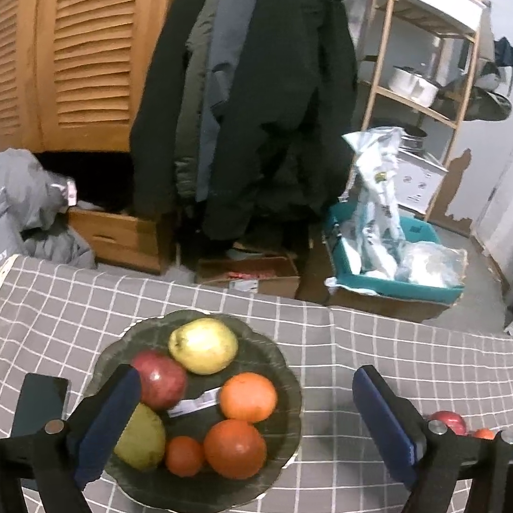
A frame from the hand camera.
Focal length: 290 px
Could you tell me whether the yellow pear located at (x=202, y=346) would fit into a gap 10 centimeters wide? yes
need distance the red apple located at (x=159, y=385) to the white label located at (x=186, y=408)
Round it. approx. 7 centimeters
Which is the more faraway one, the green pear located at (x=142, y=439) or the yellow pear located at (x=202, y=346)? the yellow pear
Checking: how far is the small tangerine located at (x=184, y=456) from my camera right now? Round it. approx. 25 centimeters
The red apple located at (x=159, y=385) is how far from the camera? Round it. approx. 27 centimeters
